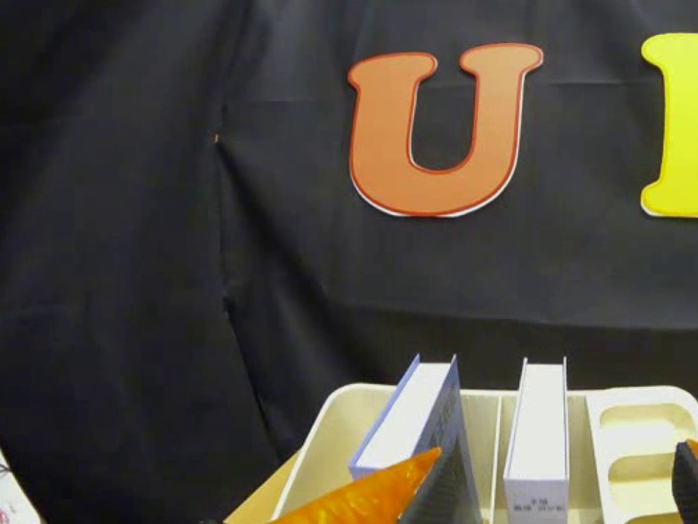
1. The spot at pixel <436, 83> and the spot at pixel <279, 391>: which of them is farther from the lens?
The spot at pixel <279, 391>
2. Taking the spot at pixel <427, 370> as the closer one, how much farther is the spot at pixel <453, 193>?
About 0.274 m
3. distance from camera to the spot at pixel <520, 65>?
About 0.529 m
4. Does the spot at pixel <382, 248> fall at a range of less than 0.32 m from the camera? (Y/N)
N
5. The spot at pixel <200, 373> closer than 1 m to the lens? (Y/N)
Y
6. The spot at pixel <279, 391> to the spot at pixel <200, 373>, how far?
About 0.163 m
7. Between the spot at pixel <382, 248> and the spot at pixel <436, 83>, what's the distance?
About 0.285 m
